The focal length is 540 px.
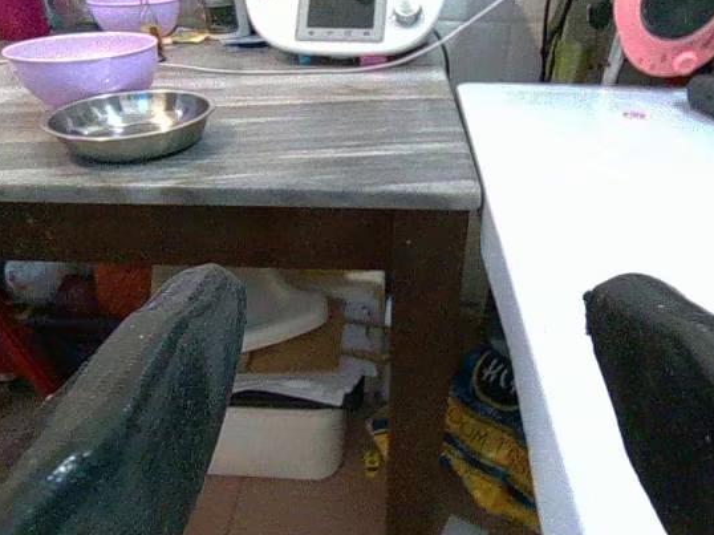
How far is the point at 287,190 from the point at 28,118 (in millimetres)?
336

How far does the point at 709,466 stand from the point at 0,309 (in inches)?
40.04

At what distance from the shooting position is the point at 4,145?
48.7 cm

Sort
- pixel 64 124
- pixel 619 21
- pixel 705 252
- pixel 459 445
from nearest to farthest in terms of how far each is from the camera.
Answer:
pixel 705 252
pixel 64 124
pixel 619 21
pixel 459 445

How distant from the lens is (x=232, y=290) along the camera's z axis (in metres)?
0.095

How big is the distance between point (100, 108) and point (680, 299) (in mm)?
532

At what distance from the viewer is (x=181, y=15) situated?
36.74 inches

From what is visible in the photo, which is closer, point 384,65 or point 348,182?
point 348,182

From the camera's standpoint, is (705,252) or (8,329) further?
(8,329)

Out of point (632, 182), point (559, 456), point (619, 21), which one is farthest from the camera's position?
point (619, 21)

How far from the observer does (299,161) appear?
0.440 metres

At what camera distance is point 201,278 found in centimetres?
9.1

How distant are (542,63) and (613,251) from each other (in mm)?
779

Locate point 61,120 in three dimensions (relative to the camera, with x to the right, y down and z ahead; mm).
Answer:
(-261, -131, 480)

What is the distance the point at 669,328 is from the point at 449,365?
0.443 meters

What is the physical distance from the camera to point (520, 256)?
31.0 centimetres

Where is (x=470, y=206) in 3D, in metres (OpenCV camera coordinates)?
(0.083, -0.045, 0.391)

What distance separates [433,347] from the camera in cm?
49.6

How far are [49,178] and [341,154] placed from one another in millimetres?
228

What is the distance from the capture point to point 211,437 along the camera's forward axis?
86 mm

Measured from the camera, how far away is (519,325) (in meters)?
0.264

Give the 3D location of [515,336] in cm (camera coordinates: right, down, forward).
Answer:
(7.9, 3.4, 26.8)

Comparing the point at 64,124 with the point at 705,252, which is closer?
the point at 705,252
